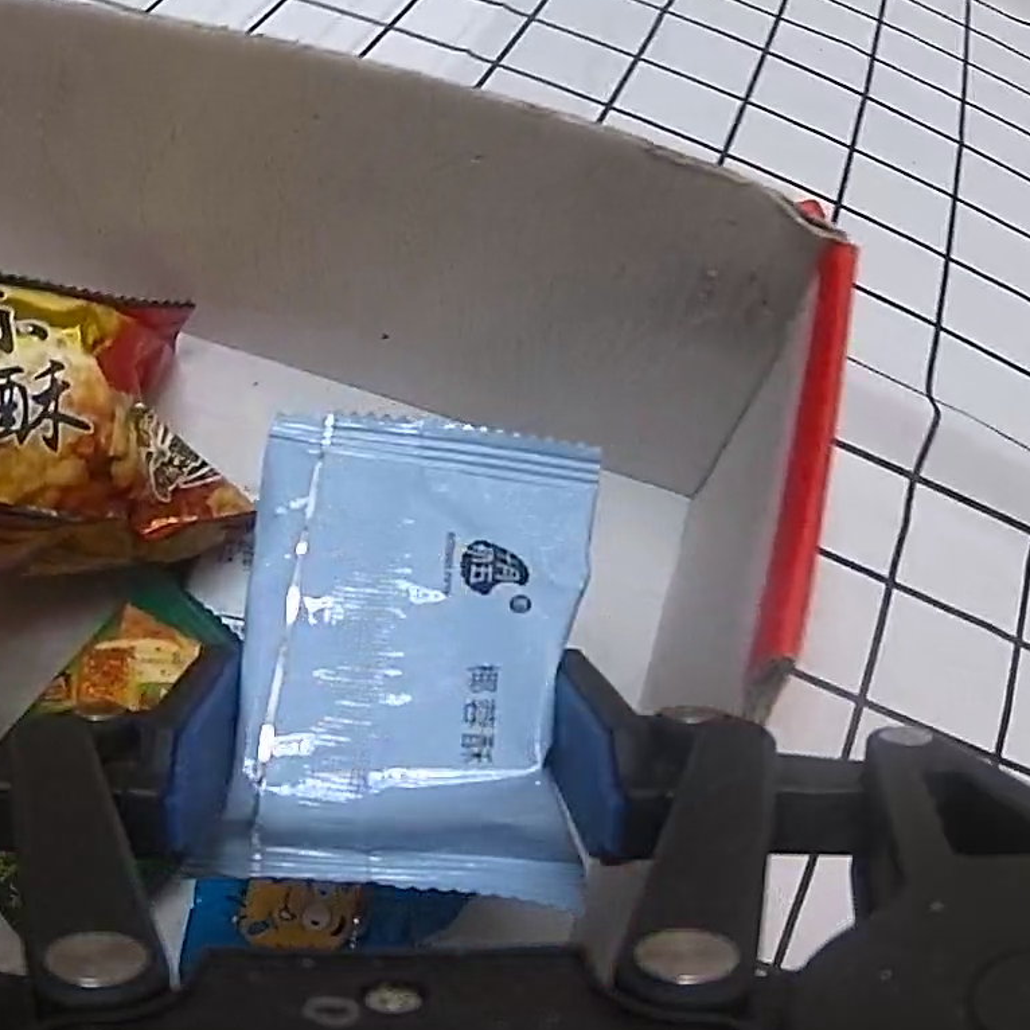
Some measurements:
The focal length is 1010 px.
Prompt: what's the real distance the green packet at pixel x=159, y=628 to the pale blue packet at pixel x=420, y=556
Response: approx. 3.7 inches

Prompt: Is the pale blue packet at pixel x=420, y=556's width under 4 inches?
Response: yes

Prompt: If I'm looking through this camera, how far away is the green packet at pixel x=159, y=628?
Response: approx. 8.7 inches

Prompt: distance from camera to the pale blue packet at pixel x=420, y=556?
Response: approx. 5.9 inches

